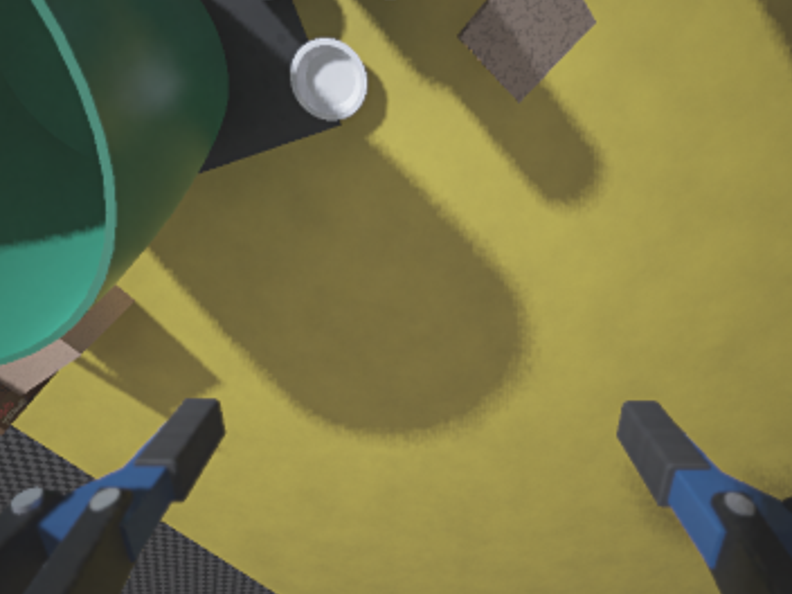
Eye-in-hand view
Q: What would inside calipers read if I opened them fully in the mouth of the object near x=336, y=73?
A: Around 0.047 meters.
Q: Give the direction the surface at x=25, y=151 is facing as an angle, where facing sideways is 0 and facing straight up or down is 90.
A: Around 14°.
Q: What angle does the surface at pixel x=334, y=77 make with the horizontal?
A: Around 0°.
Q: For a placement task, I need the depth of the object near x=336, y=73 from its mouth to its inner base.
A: Around 0.010 meters.
